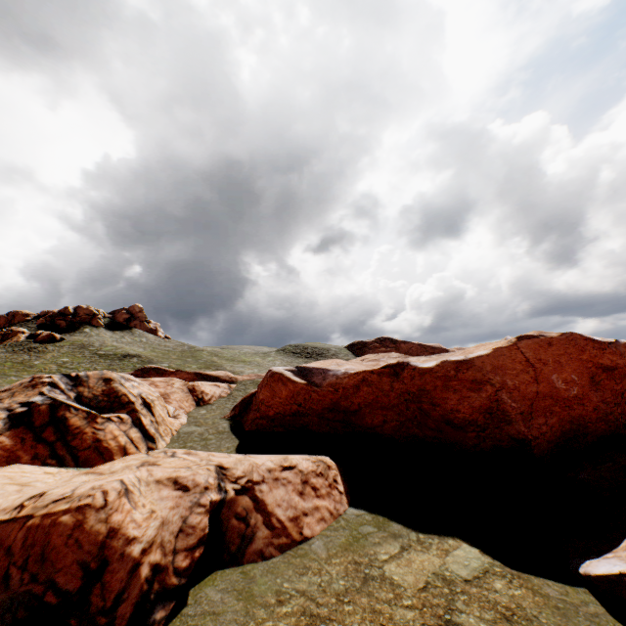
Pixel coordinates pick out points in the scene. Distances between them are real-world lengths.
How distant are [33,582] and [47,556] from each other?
0.61m

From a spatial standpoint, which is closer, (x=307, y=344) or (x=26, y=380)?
(x=26, y=380)

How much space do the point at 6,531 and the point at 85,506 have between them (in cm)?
236

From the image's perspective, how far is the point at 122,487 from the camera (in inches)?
452

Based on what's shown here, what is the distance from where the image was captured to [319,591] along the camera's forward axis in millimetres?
11586

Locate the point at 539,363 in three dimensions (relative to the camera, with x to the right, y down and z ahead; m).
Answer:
(15.97, 3.55, 22.08)

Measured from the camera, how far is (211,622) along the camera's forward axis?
9.98m

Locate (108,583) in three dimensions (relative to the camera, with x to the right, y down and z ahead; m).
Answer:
(-6.20, 8.18, 9.47)

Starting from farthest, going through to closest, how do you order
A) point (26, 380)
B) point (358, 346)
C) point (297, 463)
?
point (358, 346) > point (26, 380) > point (297, 463)

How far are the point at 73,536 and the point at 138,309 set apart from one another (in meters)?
75.0

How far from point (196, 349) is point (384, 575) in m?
62.6

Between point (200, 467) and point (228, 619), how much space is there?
580cm

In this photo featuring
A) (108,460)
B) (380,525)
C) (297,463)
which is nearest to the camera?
(380,525)

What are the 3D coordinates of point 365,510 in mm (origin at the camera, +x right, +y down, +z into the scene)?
(2769, 10429, 16562)

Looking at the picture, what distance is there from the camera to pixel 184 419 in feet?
98.1

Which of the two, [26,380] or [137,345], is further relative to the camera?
[137,345]

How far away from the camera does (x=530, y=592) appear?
1168 centimetres

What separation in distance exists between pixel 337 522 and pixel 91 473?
11.9m

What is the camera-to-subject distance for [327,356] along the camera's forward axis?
218ft

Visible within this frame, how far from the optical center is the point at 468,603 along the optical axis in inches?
440

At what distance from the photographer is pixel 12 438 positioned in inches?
668

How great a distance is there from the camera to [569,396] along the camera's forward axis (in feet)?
72.6

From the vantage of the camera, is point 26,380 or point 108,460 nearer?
point 108,460
